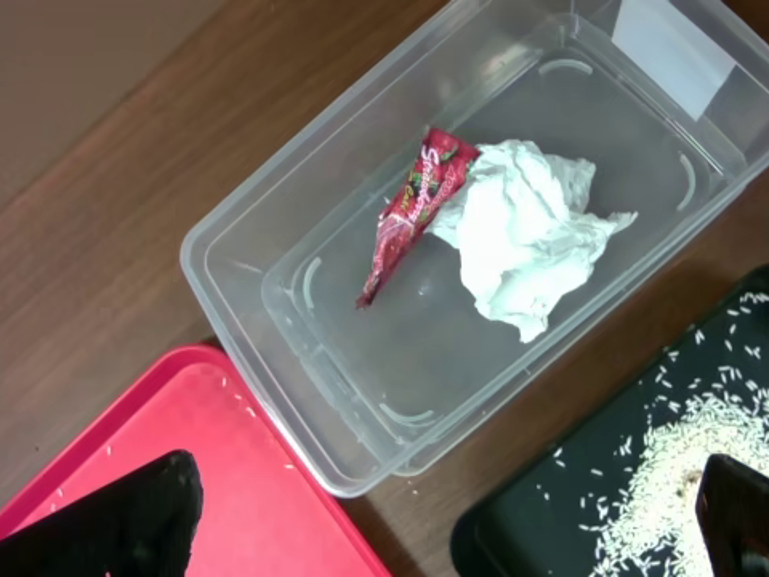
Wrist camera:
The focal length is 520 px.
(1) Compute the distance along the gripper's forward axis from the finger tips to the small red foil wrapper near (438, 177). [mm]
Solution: roughly 284 millimeters
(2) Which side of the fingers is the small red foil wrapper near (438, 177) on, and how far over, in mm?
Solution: left: 9 millimeters
